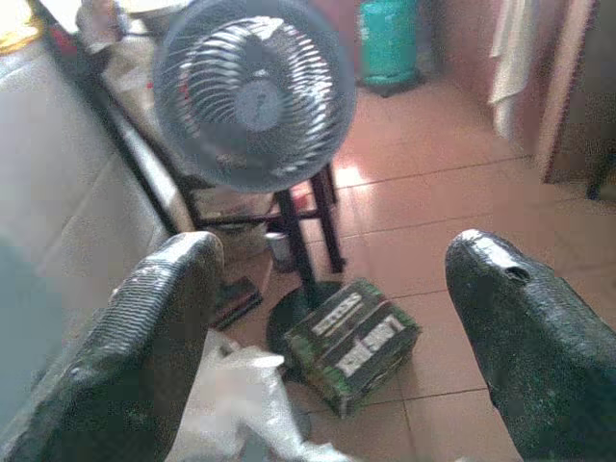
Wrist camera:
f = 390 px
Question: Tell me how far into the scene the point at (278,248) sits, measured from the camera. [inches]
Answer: 42.9 inches

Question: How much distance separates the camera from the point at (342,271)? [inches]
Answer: 44.2 inches

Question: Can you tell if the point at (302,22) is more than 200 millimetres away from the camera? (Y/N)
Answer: Y

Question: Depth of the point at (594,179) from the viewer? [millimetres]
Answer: 1131 millimetres

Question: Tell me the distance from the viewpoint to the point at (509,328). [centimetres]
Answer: 7.1 centimetres

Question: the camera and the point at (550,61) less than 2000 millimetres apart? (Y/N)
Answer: Y

